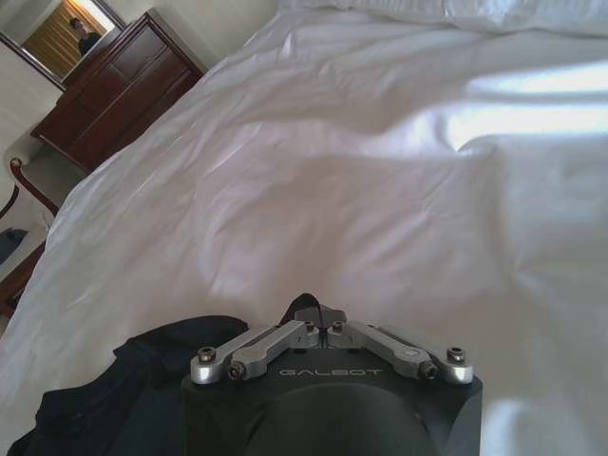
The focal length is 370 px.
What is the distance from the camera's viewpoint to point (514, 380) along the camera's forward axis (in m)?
0.186

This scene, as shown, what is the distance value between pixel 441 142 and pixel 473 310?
0.171m

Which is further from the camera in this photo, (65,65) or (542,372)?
(65,65)

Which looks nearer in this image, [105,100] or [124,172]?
[124,172]

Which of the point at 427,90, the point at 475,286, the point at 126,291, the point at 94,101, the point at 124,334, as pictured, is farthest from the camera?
the point at 94,101

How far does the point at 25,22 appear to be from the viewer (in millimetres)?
2563

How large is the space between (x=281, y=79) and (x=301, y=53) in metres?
0.087

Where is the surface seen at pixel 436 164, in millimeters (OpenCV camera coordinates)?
(125, -60, 338)

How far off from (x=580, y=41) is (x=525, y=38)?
0.056 m

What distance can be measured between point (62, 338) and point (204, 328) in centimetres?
38.7

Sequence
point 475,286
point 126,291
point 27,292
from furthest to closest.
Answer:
point 27,292, point 126,291, point 475,286

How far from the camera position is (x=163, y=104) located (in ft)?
8.723

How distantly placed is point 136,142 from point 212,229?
0.916 metres

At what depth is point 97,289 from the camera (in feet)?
2.114

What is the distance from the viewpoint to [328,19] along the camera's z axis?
0.740 metres

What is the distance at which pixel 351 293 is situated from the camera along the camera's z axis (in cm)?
30.5

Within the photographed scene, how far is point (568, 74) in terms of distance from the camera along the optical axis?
26.7cm

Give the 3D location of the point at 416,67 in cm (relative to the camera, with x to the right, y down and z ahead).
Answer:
(13.6, -18.9, 42.9)

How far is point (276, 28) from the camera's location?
1.020 meters

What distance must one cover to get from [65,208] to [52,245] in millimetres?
238

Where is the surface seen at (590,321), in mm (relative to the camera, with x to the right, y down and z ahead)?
(143, 45, 181)

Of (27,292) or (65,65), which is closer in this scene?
(27,292)

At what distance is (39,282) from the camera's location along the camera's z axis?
91.9cm
